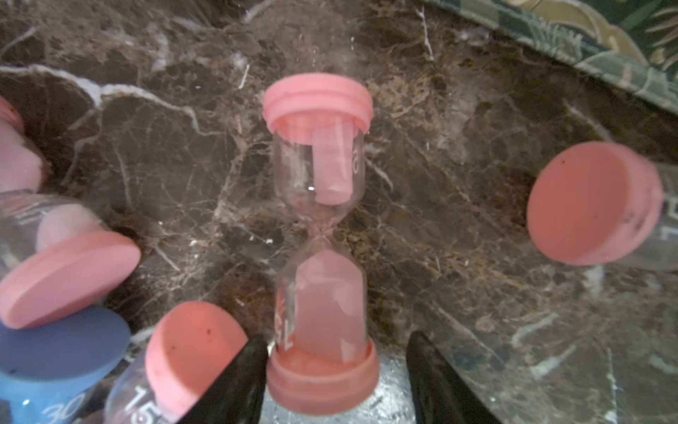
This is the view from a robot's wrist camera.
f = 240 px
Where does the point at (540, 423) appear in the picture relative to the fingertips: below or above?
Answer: below
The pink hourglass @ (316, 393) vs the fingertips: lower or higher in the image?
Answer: lower
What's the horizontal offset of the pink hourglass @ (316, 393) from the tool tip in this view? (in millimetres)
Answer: 7 millimetres left
